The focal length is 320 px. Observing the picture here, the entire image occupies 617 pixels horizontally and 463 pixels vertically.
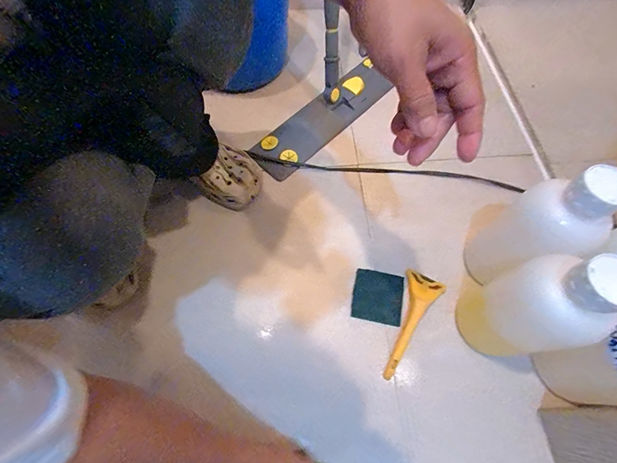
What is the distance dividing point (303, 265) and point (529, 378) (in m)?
0.35

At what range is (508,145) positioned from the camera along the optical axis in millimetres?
624

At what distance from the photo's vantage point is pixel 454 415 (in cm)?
42.3

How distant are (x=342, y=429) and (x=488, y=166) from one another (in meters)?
0.52

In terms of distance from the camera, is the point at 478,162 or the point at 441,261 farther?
the point at 478,162

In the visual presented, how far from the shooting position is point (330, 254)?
521mm

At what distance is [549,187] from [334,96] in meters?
0.41

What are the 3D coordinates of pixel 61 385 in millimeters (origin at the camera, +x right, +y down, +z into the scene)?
(-185, 116, 241)

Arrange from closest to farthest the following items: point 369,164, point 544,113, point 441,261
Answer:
1. point 441,261
2. point 369,164
3. point 544,113

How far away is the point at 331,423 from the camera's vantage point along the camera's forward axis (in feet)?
1.40

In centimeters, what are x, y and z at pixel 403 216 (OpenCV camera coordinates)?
(16.6, -2.6, 55.7)

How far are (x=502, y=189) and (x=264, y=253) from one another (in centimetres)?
43.4

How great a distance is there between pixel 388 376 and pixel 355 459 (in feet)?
0.35

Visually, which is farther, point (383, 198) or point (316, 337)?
point (383, 198)

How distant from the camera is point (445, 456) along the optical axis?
1.323 ft

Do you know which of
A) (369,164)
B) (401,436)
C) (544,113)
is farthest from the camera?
(544,113)

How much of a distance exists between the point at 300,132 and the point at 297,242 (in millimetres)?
227

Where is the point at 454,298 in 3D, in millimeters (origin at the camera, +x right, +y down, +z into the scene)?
(225, 102, 492)

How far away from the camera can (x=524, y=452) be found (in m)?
0.41

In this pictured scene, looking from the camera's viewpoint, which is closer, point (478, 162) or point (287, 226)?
point (287, 226)

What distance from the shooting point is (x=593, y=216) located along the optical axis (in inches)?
12.86

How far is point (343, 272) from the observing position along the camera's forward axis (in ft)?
1.67

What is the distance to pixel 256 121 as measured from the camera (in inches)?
24.78
